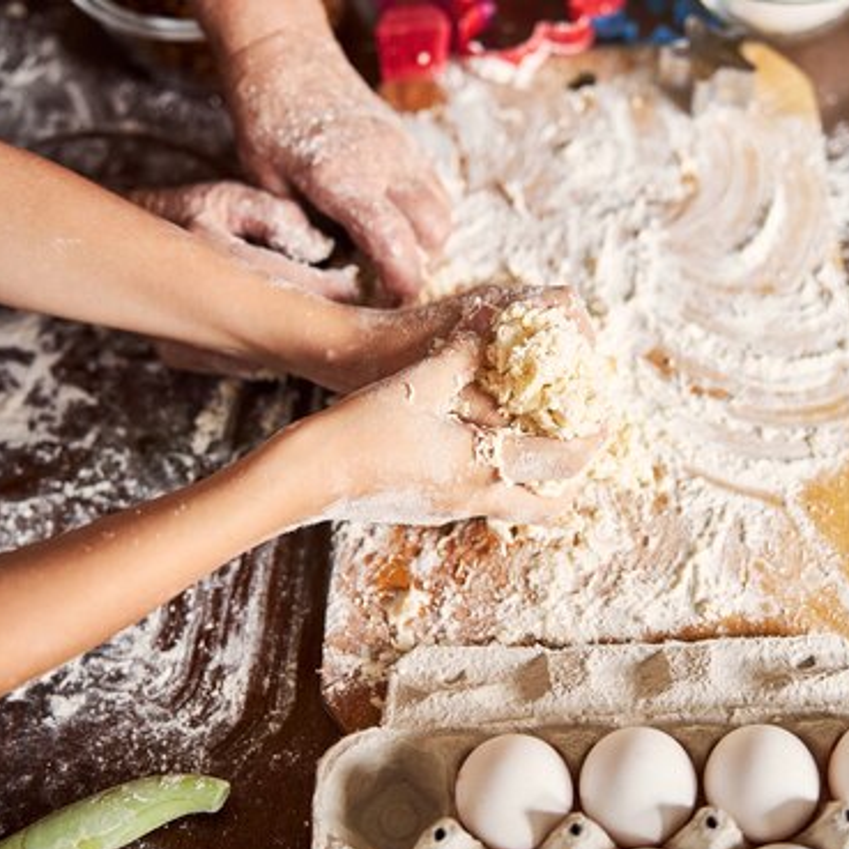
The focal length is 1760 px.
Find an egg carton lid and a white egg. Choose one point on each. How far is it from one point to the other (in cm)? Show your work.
Egg carton lid: at (626, 684), depth ~ 81.0 cm
White egg: at (514, 792), depth ~ 75.0 cm
Offset in the image plane ~ 6.5 cm
Depth offset = 81.0 - 75.0 = 6.0 cm
Straight-line distance = sqrt(offset in the image plane**2 + depth offset**2) = sqrt(6.5**2 + 6.0**2) = 8.8 cm
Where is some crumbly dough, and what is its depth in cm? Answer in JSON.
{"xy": [546, 373], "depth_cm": 80.9}
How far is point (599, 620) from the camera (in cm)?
83.9
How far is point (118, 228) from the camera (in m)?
0.855
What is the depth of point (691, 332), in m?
0.922
